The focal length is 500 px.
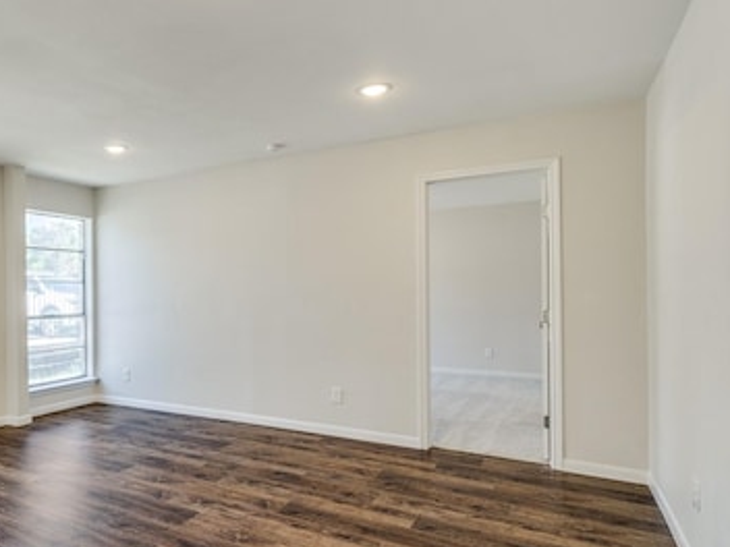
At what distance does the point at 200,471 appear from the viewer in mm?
3279

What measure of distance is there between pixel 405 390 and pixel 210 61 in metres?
2.82

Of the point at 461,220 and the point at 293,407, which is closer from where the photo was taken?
the point at 293,407

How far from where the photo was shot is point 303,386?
4407mm

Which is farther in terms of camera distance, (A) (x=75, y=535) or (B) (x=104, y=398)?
(B) (x=104, y=398)

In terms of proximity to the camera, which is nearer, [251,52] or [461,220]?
[251,52]

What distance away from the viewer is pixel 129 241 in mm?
5057

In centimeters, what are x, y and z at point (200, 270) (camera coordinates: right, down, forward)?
(-170, -3, 477)

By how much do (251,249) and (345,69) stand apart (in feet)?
7.31

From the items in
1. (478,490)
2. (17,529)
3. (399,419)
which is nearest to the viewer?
(17,529)

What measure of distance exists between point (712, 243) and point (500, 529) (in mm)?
1663

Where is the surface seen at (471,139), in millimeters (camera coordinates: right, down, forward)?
(714, -981, 3990)

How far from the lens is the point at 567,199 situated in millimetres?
3789

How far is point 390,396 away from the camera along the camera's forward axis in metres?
4.14

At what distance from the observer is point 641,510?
3.13m

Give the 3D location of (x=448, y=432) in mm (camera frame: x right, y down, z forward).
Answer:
(674, 1425, 4651)

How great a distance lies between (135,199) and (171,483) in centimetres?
324

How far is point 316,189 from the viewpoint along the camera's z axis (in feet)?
14.4

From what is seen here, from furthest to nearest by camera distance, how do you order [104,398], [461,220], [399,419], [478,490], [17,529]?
[461,220] > [104,398] > [399,419] > [478,490] > [17,529]

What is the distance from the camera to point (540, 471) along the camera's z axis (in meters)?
3.73

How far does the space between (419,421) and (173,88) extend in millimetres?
3011

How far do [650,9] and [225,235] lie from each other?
3.43 meters

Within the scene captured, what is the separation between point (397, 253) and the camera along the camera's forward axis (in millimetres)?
4146
